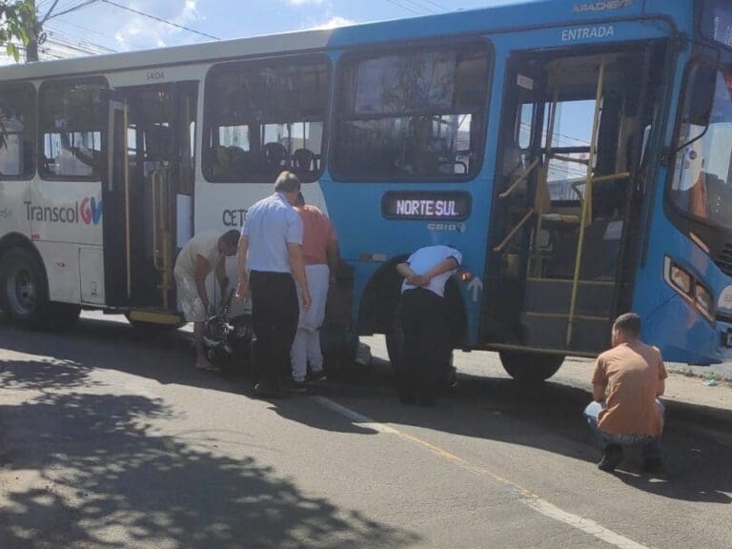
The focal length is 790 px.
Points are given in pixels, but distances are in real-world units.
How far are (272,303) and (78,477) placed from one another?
2283 mm

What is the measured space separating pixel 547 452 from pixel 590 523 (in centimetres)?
136

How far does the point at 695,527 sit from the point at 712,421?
10.4ft

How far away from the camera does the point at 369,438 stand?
18.3 feet

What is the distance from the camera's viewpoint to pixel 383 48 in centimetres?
700

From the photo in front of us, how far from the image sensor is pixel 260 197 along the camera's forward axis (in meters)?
7.85

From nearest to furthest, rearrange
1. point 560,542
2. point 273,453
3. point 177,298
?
point 560,542 < point 273,453 < point 177,298

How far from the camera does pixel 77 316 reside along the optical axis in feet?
34.7

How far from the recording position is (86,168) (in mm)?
9236

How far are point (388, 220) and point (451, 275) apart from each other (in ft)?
2.83

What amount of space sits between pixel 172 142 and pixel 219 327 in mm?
2189

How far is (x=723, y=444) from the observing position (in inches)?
238

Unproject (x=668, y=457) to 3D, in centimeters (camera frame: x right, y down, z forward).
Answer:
(215, 130, 556)

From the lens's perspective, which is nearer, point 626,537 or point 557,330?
point 626,537

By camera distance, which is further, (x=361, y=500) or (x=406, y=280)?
(x=406, y=280)

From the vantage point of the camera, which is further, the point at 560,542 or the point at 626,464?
the point at 626,464

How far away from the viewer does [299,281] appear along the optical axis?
6412 millimetres

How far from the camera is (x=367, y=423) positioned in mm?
6024

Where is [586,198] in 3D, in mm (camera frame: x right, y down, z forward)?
(1711, -588, 6073)

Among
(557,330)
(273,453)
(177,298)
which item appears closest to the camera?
(273,453)

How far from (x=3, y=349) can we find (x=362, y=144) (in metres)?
4.64

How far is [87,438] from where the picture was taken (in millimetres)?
5339

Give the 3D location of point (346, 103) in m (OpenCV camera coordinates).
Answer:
(-0.18, -1.57, 7.22)
